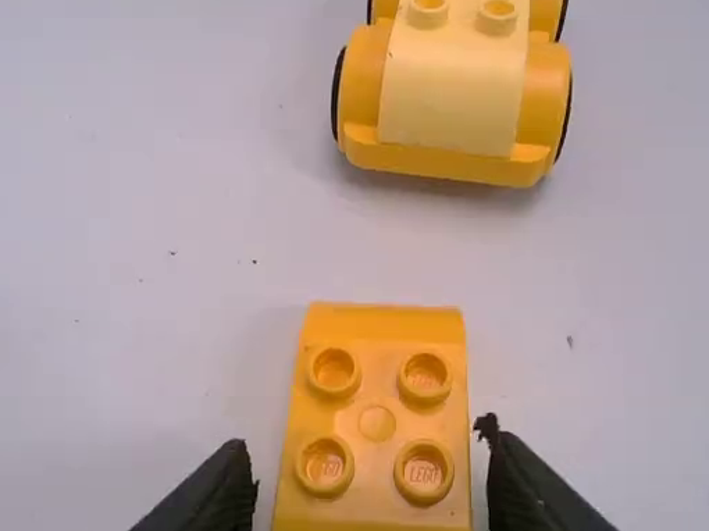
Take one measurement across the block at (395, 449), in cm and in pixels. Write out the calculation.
Actual size: about 2.8 cm
Endpoints: (284, 449), (467, 449)
Size in pixels = 467 - 284 = 183 px
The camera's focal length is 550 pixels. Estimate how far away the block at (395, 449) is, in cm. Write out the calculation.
Distance from the camera = focal length * actual size / size in pixels = 550 * 2.8 / 183 = 8.4 cm
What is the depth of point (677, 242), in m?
0.14
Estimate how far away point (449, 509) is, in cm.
7.9
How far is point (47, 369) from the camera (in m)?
0.12
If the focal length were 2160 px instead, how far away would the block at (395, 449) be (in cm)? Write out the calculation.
Distance from the camera = focal length * actual size / size in pixels = 2160 * 2.8 / 183 = 33.0 cm
